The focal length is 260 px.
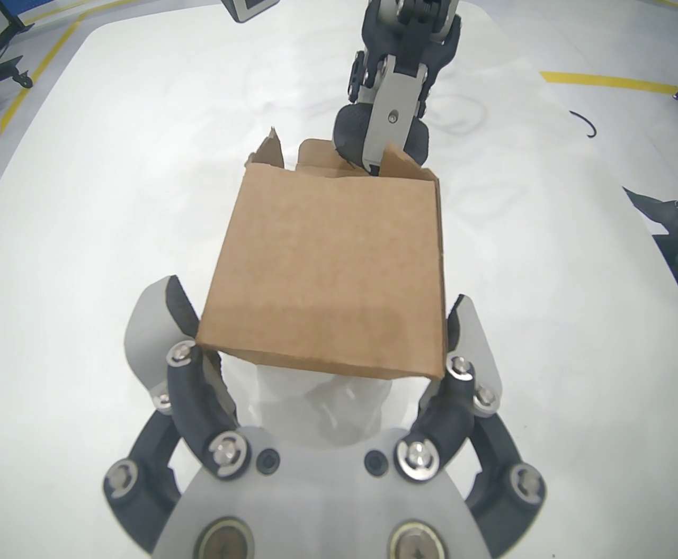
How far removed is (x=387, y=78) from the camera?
120 millimetres

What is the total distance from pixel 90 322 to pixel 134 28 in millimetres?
432

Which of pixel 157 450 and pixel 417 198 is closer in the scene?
pixel 157 450

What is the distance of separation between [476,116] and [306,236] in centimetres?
26.5

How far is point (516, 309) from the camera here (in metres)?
0.165

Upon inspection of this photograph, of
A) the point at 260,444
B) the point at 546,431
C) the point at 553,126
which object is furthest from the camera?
the point at 553,126

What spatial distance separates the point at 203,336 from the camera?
0.079 meters

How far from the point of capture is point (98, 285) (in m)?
0.175

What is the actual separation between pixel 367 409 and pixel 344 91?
0.288 meters

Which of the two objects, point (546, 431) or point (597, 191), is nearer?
point (546, 431)

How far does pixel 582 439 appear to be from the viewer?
133 millimetres

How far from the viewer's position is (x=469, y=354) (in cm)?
8.7

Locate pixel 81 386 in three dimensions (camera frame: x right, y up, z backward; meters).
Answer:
(-0.150, -0.064, -0.147)

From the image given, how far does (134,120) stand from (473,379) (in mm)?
348

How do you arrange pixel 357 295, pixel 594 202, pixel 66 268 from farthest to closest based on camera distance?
pixel 594 202 > pixel 66 268 > pixel 357 295

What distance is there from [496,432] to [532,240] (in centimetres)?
17.3

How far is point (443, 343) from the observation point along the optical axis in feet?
0.259

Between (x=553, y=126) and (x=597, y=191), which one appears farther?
(x=553, y=126)

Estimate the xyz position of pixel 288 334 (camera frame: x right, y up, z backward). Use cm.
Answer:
(-1.1, -1.5, -7.8)

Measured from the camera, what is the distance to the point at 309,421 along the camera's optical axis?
5.53 inches

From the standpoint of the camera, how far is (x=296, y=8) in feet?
1.046

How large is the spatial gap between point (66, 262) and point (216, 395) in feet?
0.659

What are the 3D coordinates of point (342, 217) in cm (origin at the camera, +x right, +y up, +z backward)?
(0.7, 2.5, -9.5)
